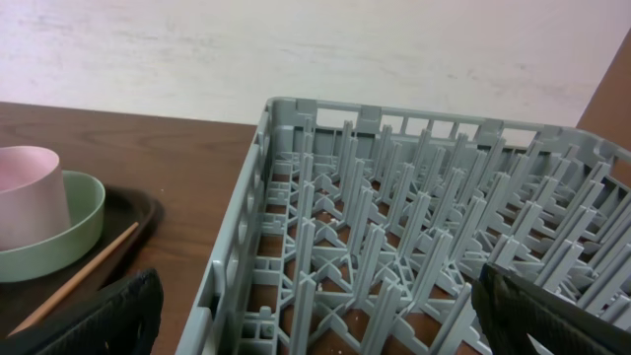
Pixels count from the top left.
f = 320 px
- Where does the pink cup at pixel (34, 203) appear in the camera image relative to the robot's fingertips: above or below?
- In the camera image, the pink cup at pixel (34, 203) is above the robot's fingertips.
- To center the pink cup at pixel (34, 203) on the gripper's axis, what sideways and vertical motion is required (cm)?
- It's 21.8 centimeters left and 5.1 centimeters down in the gripper's frame.
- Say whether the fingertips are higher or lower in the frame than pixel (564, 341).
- The fingertips are higher in the frame.
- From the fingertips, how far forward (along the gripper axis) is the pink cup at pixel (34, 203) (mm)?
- It's 142 millimeters.
